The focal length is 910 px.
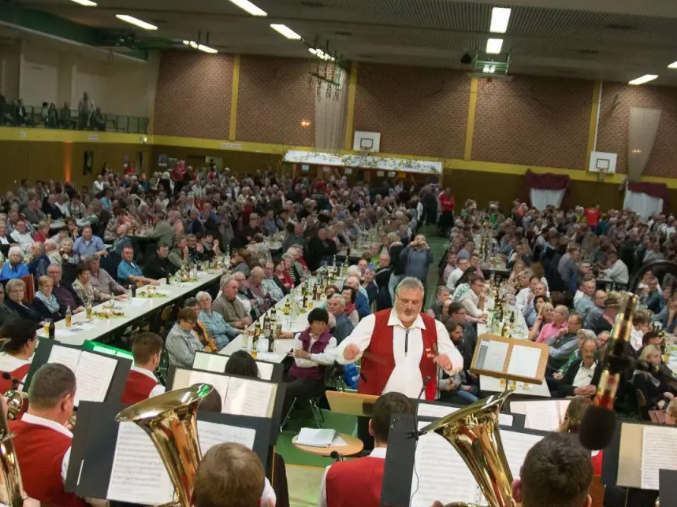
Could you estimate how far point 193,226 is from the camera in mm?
19236

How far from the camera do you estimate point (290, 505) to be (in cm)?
723

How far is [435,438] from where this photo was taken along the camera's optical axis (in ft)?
14.8

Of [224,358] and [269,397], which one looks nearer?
[269,397]

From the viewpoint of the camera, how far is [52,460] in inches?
176

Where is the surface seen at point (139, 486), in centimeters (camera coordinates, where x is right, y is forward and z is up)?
(-92, 418, -108)

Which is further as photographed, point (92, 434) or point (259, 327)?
point (259, 327)

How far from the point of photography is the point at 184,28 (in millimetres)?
27821

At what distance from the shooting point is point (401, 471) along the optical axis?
439cm

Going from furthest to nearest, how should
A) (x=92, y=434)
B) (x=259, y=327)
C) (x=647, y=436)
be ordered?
(x=259, y=327) > (x=647, y=436) > (x=92, y=434)

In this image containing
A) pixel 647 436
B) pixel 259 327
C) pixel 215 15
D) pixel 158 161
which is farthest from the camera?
pixel 158 161

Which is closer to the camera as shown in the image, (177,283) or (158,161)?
(177,283)

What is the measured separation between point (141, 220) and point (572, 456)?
19121 millimetres

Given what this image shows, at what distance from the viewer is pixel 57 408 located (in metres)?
4.70

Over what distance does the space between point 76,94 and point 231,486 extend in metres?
33.1

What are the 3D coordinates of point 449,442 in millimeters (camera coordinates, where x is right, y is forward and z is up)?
(492, 3963, -835)

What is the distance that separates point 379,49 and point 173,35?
263 inches

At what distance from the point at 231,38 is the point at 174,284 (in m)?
17.9

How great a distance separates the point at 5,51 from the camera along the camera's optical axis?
96.7 feet

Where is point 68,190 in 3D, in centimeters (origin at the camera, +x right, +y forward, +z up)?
(-711, 2429, 164)

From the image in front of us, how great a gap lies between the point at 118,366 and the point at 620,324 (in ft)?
13.1

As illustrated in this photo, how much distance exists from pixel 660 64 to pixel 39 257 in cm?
1969

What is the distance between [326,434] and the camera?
21.6 ft
